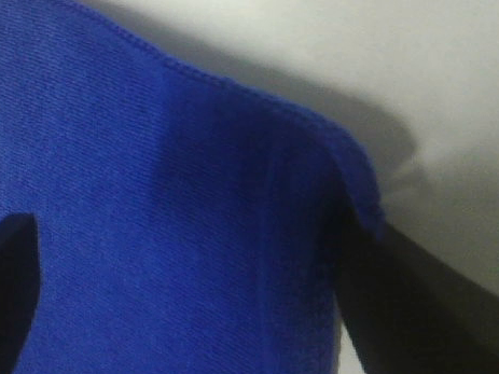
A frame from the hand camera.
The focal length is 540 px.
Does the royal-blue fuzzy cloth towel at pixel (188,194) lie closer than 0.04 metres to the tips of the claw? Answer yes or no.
yes
